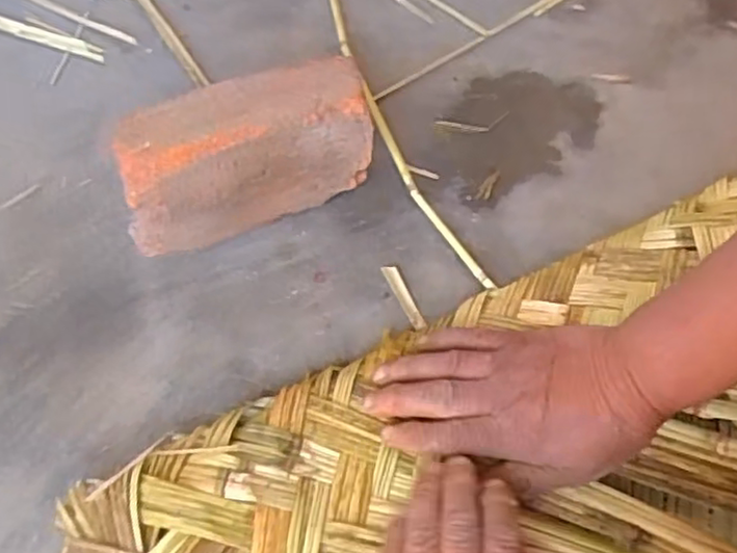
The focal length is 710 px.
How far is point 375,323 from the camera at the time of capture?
47.7 cm

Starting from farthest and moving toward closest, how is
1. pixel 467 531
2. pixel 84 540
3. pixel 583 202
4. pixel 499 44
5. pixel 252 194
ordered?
1. pixel 499 44
2. pixel 583 202
3. pixel 252 194
4. pixel 84 540
5. pixel 467 531

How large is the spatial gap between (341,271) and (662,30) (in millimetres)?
358

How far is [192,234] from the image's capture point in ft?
1.52

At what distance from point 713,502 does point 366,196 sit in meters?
0.30

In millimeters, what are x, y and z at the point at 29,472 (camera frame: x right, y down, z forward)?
(-204, 118, 422)

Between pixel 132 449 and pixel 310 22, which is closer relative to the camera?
pixel 132 449

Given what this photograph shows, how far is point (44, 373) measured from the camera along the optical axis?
0.45 metres

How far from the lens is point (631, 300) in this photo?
452 millimetres

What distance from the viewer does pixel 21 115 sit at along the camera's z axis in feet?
1.71

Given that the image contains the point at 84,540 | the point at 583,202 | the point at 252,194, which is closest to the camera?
the point at 84,540

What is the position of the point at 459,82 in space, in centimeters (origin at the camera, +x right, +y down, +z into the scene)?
(7.4, -15.6, 57.0)

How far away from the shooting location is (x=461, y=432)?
0.41 metres

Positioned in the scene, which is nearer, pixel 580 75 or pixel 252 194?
pixel 252 194

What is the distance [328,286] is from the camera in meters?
0.49

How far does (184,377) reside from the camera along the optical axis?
45.3cm

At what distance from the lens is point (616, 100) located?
57.2cm

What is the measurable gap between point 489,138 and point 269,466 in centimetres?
29.7

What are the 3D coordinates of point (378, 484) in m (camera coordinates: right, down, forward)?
(0.006, 0.122, 0.413)

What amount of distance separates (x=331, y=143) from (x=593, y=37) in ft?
0.96

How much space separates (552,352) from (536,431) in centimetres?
4.8

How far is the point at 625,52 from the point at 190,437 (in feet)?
1.52

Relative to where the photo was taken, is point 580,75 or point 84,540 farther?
point 580,75
